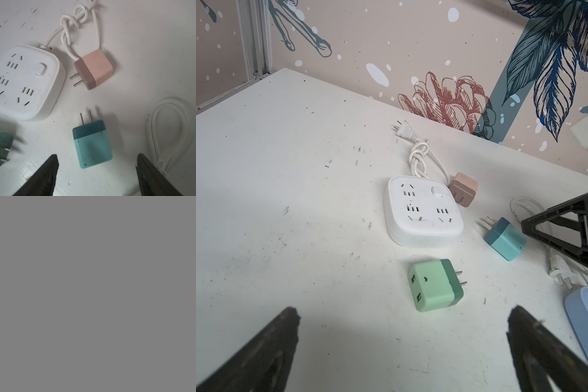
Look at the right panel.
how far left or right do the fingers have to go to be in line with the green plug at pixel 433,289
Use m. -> right by 0.033m
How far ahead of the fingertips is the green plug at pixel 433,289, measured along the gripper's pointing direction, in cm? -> 9.1cm
